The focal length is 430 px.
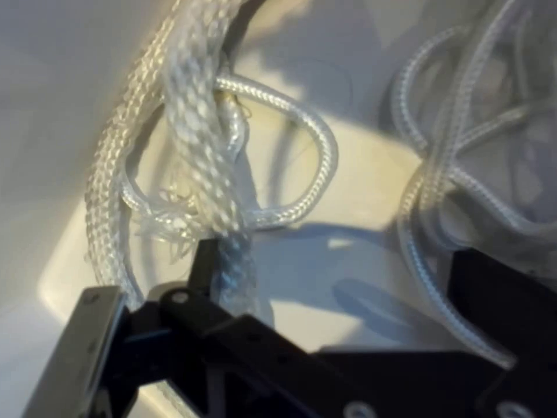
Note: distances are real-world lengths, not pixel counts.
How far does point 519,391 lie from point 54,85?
0.165m

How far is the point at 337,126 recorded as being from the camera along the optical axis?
0.161 meters

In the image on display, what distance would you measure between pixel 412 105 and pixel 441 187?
3.1cm

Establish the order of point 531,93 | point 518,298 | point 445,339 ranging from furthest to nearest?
point 445,339 > point 531,93 > point 518,298

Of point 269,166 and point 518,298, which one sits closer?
point 518,298

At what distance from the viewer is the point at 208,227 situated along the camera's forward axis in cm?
16.8

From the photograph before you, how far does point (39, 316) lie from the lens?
0.216 m

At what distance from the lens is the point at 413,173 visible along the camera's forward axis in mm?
158

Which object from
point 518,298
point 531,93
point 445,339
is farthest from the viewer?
point 445,339

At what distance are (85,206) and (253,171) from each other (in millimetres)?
90

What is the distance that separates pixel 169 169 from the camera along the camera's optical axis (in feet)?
0.596

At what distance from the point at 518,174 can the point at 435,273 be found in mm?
44

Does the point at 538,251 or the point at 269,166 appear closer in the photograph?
the point at 538,251

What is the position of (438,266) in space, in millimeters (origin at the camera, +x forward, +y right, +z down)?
(158, 58, 21)

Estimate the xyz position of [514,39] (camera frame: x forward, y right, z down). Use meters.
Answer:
(0.139, 0.075, -0.054)

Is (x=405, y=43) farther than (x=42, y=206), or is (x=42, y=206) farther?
(x=42, y=206)

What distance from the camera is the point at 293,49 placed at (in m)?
0.159

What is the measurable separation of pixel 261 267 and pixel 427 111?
9.0cm

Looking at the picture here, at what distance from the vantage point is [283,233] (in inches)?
6.93

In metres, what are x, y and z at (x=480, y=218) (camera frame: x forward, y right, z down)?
(0.152, 0.070, 0.003)

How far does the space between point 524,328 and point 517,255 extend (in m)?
0.038

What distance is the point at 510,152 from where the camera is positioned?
14.7 centimetres

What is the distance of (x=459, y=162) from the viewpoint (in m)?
0.150
